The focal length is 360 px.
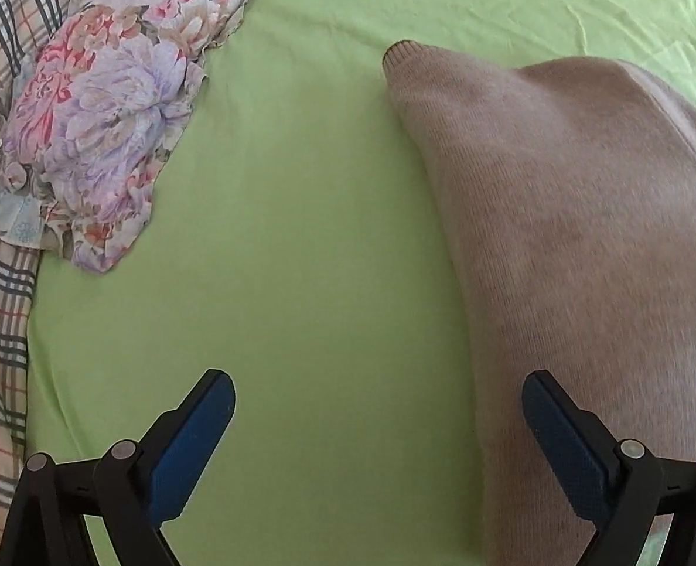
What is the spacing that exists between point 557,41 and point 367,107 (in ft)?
0.644

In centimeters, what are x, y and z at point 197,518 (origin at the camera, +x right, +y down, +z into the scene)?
(-9.8, 14.8, 17.7)

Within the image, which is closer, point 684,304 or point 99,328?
point 684,304

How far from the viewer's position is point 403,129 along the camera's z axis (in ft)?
0.797

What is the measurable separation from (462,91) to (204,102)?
0.282 meters

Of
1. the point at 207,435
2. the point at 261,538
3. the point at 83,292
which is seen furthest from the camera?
the point at 83,292

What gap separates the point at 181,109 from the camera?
1.111 ft

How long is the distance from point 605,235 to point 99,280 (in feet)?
1.227

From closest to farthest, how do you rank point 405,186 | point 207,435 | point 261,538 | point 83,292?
point 207,435
point 261,538
point 405,186
point 83,292

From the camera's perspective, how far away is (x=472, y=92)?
0.594 feet

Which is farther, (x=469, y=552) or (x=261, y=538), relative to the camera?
(x=261, y=538)

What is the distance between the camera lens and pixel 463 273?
0.503 feet

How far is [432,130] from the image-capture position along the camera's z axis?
7.01 inches

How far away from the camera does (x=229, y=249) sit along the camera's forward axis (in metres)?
0.250

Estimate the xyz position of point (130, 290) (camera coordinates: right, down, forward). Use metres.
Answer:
(-0.183, 0.008, 0.263)

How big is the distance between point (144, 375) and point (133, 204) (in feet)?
0.524

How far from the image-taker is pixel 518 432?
0.381 ft

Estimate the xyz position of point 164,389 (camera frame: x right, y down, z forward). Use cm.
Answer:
(-12.8, 7.5, 22.1)

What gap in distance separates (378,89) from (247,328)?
0.210m

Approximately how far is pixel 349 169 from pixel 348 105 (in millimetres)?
68

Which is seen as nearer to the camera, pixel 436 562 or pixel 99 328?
pixel 436 562

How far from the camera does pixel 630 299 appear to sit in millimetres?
113

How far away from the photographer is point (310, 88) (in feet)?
0.937
